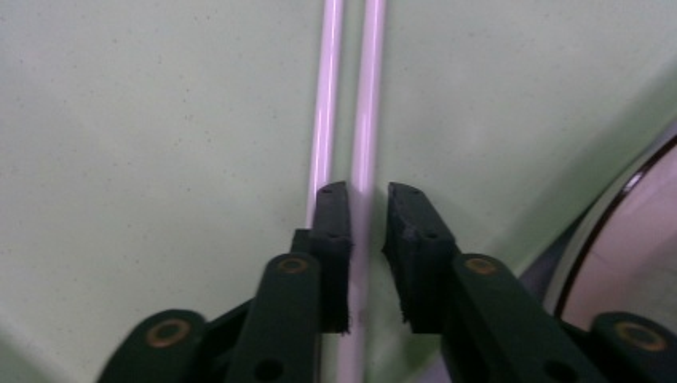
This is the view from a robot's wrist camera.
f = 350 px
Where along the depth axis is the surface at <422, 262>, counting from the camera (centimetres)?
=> approximately 7.1 centimetres
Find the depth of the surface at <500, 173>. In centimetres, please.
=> approximately 10.9 centimetres
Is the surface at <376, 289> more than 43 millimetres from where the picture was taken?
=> yes
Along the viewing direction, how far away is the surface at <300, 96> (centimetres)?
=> approximately 10.9 centimetres
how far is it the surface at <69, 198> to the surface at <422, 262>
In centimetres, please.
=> approximately 11.3 centimetres
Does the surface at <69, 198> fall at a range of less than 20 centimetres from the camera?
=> yes
